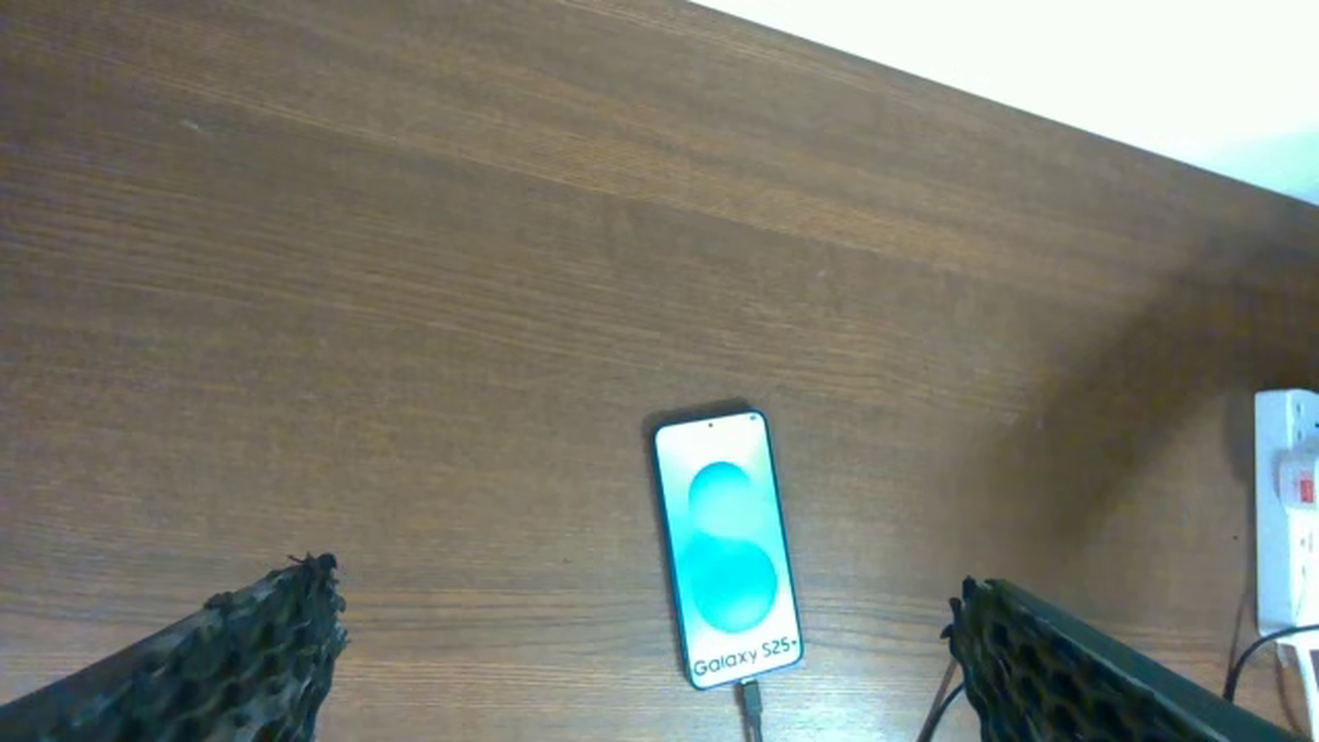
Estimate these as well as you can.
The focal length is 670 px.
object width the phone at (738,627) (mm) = 75
